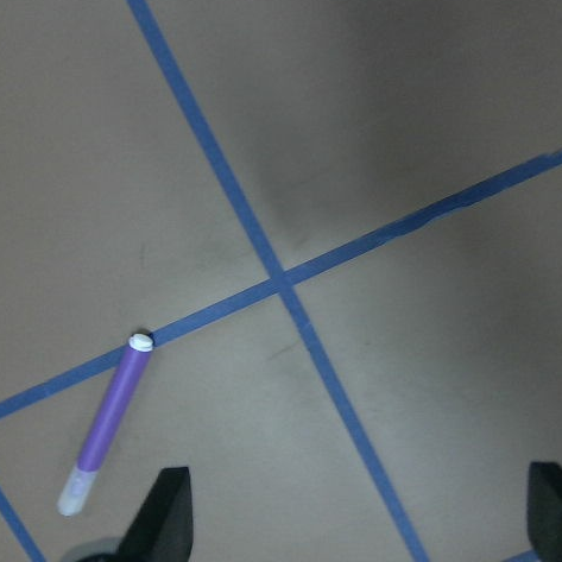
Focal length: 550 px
For alignment with the purple pen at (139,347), would you move the gripper left or right? Answer in JSON.
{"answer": "left"}
The purple pen — how far ahead of the fingertips along the approach axis, in centimetres? Answer in JSON.
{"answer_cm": 17.8}
